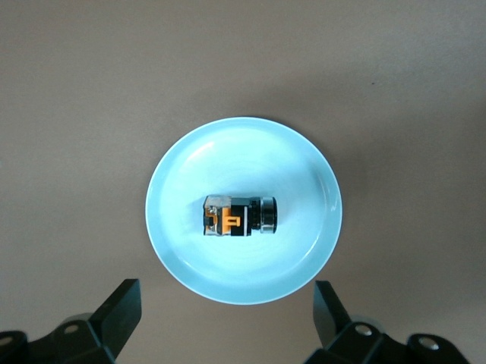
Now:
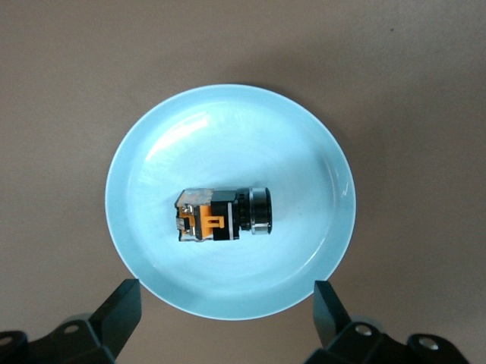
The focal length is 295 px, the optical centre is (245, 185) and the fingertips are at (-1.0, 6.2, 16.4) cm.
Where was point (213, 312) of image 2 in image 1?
[226, 296]
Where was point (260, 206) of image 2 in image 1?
[269, 211]
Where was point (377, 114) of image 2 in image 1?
[360, 144]
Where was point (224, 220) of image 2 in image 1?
[240, 220]
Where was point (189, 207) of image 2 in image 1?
[214, 208]
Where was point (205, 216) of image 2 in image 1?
[226, 216]
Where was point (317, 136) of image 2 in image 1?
[313, 159]
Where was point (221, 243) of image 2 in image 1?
[236, 238]
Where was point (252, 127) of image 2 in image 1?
[263, 149]
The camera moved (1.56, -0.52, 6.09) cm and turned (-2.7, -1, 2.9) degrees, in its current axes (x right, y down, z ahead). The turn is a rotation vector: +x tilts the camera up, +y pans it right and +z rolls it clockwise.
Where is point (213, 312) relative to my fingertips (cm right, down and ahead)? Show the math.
Match in image 1: (226, 296)
Lens distortion: small
With the camera's turn undone = (226, 296) rotated by (2.7, 1, -2.9) degrees = (237, 281)
Shift in y = 281 − 312 = -31 px
Pixels from centre = 281 − 185 = 96 px
Depth = (focal length × move down − pixels from centre × move ahead) ÷ shift = (295 × (-0.52) − 96 × 6.09) ÷ (-31) = (-153.4 − 584.64) ÷ (-31) = -738.04 ÷ (-31) = 23.8 cm
Right of the camera = (x − centre x) × depth ÷ focal length = (213 − 245) × 23.8 ÷ 295 = -2.6 cm
Down from the camera = (y − centre y) × depth ÷ focal length = (312 − 185) × 23.8 ÷ 295 = 10.2 cm
Offset = (right, down, depth) − fingertips = (-2.6, 10.2, 23.8) − (-1.0, 6.2, 16.4) = (-1.6, 4.0, 7.4) cm
Between the fingers? no
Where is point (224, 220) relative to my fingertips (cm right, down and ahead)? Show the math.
Match in image 1: (240, 220)
Lens distortion: small
With the camera's turn undone = (240, 220) rotated by (2.7, 1, -2.9) degrees = (247, 206)
Shift in x = 247 − 224 = 23 px
Pixels from centre = 247 − 245 = 2 px
Depth = (focal length × move right − pixels from centre × move ahead) ÷ shift = (295 × 1.56 − 2 × 6.09) ÷ 23 = (460.2 − 12.18) ÷ 23 = 448.02 ÷ 23 = 19.5 cm
Right of the camera = (x − centre x) × depth ÷ focal length = (224 − 245) × 19.5 ÷ 295 = -1.4 cm
Down from the camera = (y − centre y) × depth ÷ focal length = (220 − 185) × 19.5 ÷ 295 = 2.3 cm
Offset = (right, down, depth) − fingertips = (-1.4, 2.3, 19.5) − (-1.0, 6.2, 16.4) = (-0.4, -3.9, 3.1) cm
Between the fingers? no
